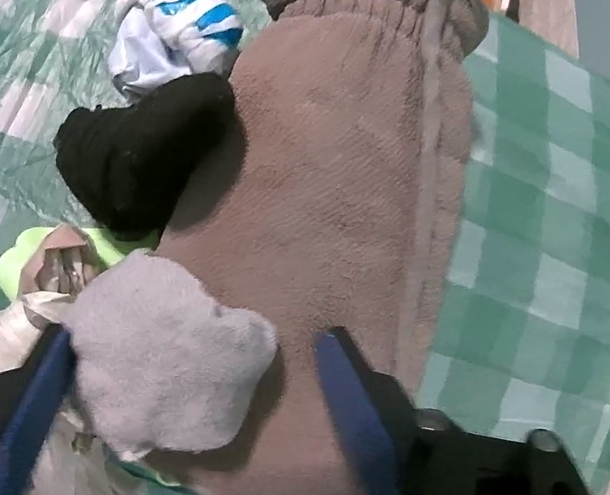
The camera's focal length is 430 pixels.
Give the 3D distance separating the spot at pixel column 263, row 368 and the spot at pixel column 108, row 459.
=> ~2.7 in
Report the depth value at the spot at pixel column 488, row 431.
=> ~6.7 in
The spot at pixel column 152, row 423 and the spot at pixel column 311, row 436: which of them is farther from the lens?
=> The spot at pixel column 311, row 436
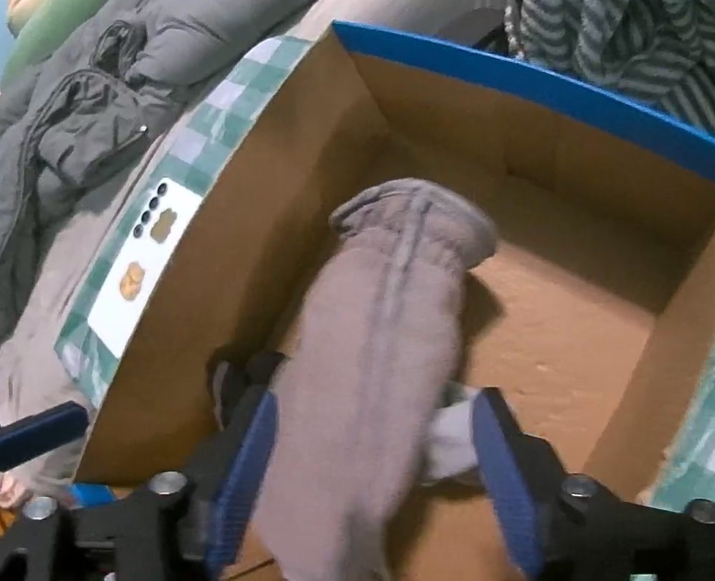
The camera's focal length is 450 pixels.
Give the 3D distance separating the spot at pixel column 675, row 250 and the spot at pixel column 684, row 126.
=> ~4.2 in
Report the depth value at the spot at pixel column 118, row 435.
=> ~8.8 in
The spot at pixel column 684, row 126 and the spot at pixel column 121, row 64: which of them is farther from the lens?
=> The spot at pixel column 121, row 64
